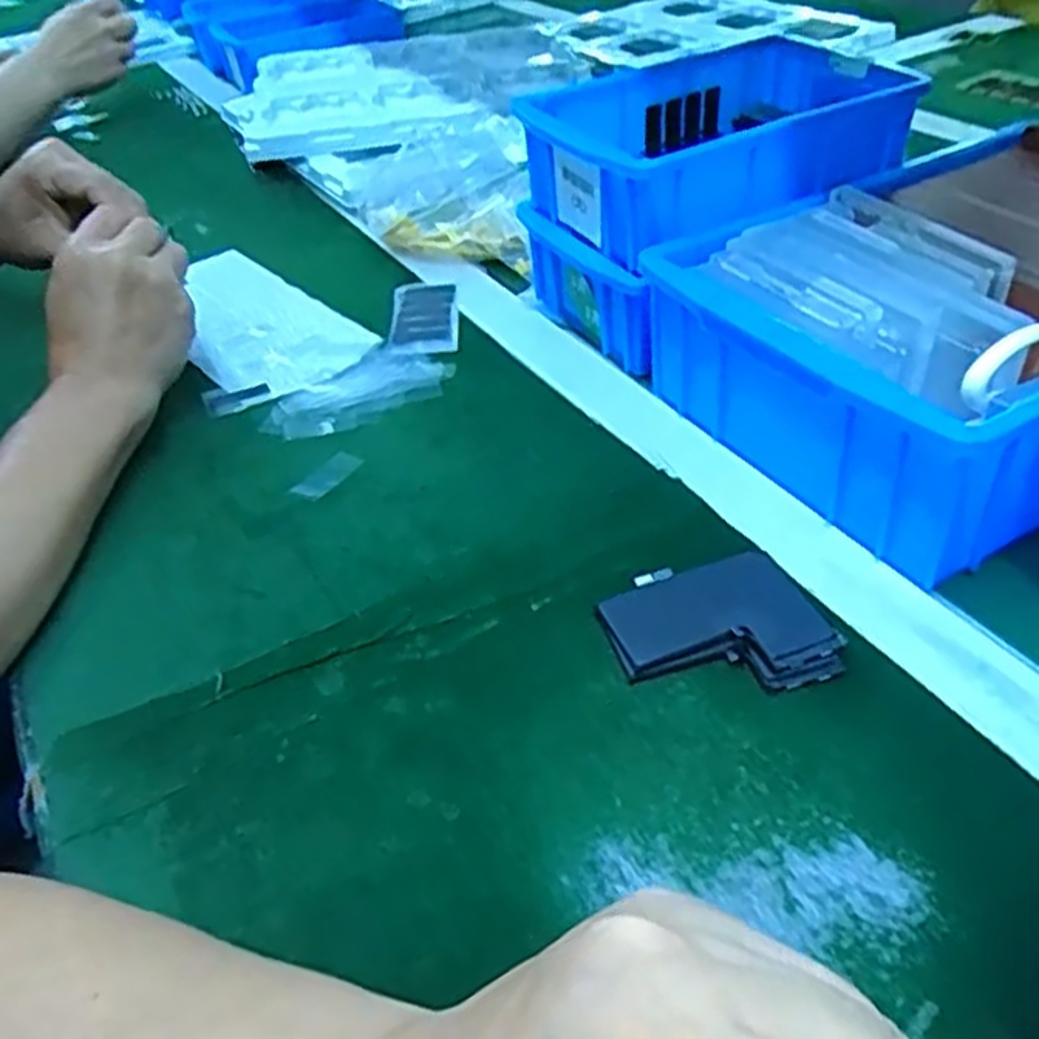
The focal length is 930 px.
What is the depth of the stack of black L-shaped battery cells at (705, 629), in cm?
36.7
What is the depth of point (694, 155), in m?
0.509
